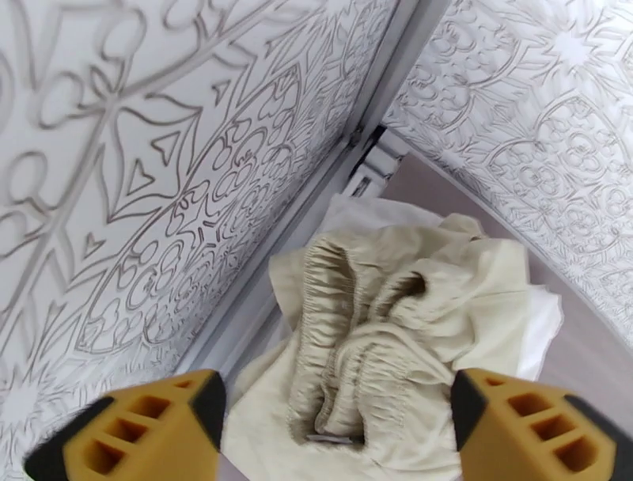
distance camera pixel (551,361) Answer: Depth: 13.2 inches.
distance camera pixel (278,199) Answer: Depth: 11.7 inches.
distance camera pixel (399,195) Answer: Depth: 13.6 inches.
